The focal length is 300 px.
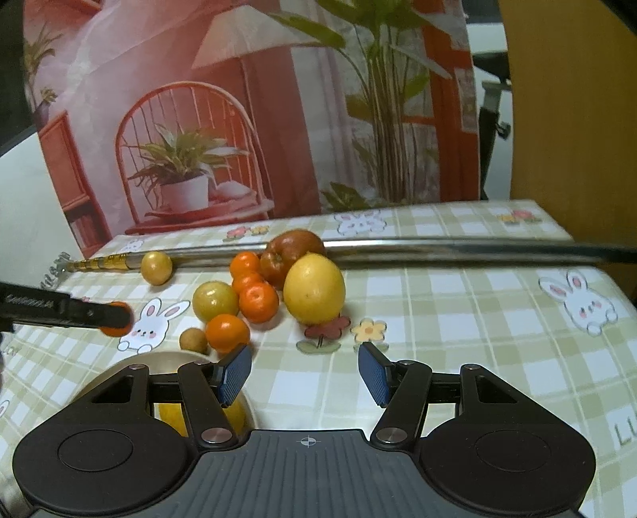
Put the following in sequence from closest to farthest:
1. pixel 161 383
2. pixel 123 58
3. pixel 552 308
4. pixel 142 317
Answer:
pixel 161 383
pixel 552 308
pixel 142 317
pixel 123 58

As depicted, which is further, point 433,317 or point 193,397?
point 433,317

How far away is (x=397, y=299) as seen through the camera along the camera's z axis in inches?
11.03

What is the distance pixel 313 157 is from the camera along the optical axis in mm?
630

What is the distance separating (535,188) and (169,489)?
1.954 ft

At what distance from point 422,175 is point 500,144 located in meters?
0.393

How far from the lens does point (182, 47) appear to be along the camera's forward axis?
480mm

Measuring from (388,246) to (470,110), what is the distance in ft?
1.544

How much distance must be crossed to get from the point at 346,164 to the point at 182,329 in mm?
505

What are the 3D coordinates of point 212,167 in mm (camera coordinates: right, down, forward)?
(-226, -269, 661)

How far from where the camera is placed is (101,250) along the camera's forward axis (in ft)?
1.934

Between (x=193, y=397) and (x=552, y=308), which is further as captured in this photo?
(x=552, y=308)

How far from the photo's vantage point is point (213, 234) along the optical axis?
0.503 meters

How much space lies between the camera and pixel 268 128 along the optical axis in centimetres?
59.7

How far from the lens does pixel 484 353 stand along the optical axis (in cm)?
20.3

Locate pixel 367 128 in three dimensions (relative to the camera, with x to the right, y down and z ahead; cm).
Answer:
(13.2, -32.4, 57.3)

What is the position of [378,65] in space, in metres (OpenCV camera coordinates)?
(0.149, -0.439, 0.485)

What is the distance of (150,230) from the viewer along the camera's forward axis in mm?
779

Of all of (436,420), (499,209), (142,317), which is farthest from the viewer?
(499,209)

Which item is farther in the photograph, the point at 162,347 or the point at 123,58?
the point at 123,58

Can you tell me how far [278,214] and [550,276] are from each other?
0.604 m

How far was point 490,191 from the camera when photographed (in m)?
0.839

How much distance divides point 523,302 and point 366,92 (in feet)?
1.684
